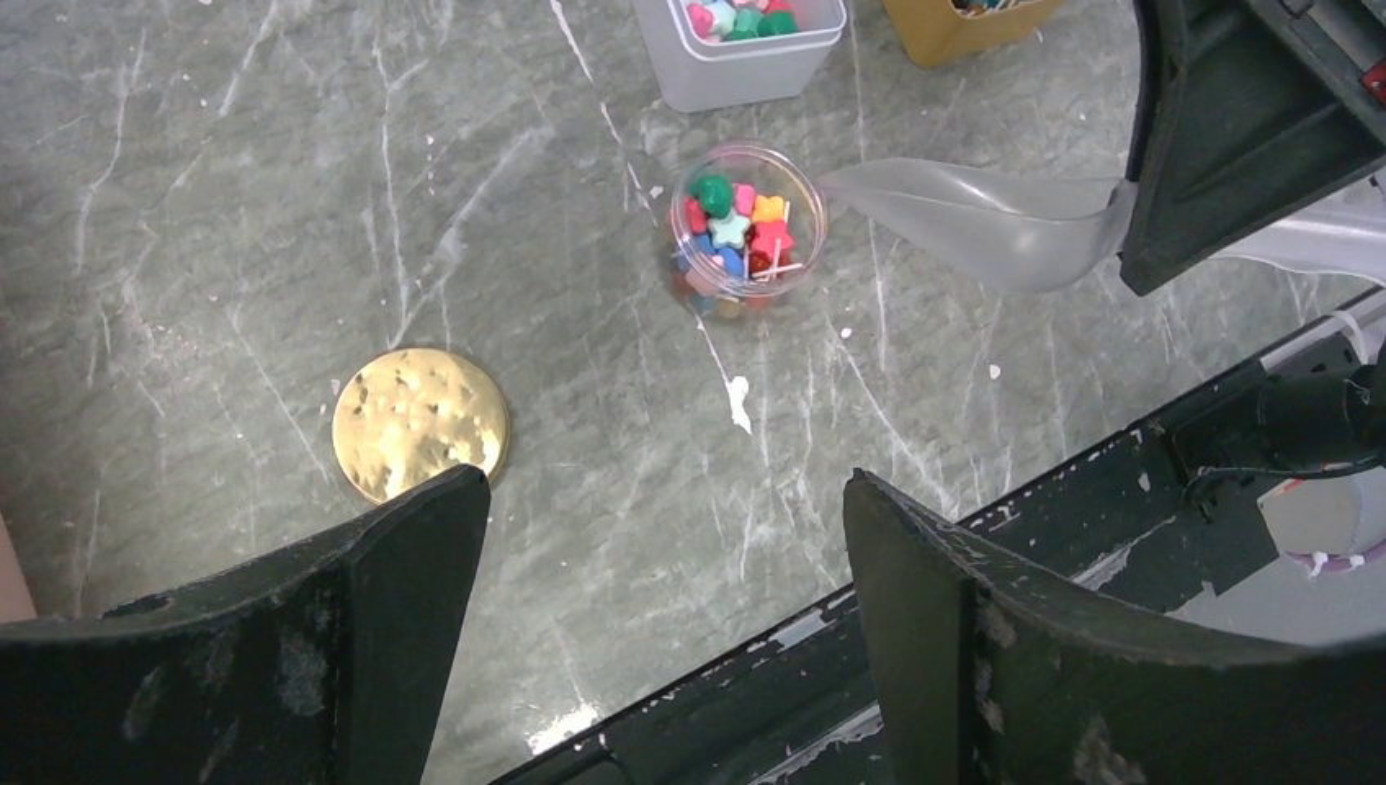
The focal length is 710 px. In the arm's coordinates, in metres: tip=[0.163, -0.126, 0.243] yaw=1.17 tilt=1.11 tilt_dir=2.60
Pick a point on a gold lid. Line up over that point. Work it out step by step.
Gold lid: pixel (420, 417)
Spot straight below the gripper: (557, 517)
Gap right in the image ≈ -0.071 m
Gap up in the image ≈ 0.047 m
Image right, in the arm's axes = (cos(yaw), sin(yaw)) = (cos(1.17), sin(1.17)) = (0.390, 0.921)
Image up, in the arm's axes = (-sin(yaw), cos(yaw)) = (-0.921, 0.390)
Move = gap right × image right + gap up × image up = -0.071 × (0.390, 0.921) + 0.047 × (-0.921, 0.390) = (-0.071, -0.047) m
Target = tip + move = (0.163, -0.126) + (-0.071, -0.047) = (0.092, -0.173) m
Distance to move = √((-0.071)² + (-0.047)²) = 0.085 m
Lined up before moving (within 0.02 m)? 0.085 ≥ 0.02, so no
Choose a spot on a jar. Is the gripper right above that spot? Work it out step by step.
Jar: pixel (719, 293)
Spot straight below the gripper: (557, 517)
Gap right in the image ≈ 0.076 m
Gap up in the image ≈ 0.118 m
Image right, in the arm's axes = (cos(yaw), sin(yaw)) = (cos(1.17), sin(1.17)) = (0.390, 0.921)
Image up, in the arm's axes = (-sin(yaw), cos(yaw)) = (-0.921, 0.390)
Move = gap right × image right + gap up × image up = 0.076 × (0.390, 0.921) + 0.118 × (-0.921, 0.390) = (-0.079, 0.116) m
Target = tip + move = (0.163, -0.126) + (-0.079, 0.116) = (0.084, -0.010) m
Distance to move = √((-0.079)² + 0.116²) = 0.140 m
Lined up (within 0.02 m)? 0.140 ≥ 0.02, so no
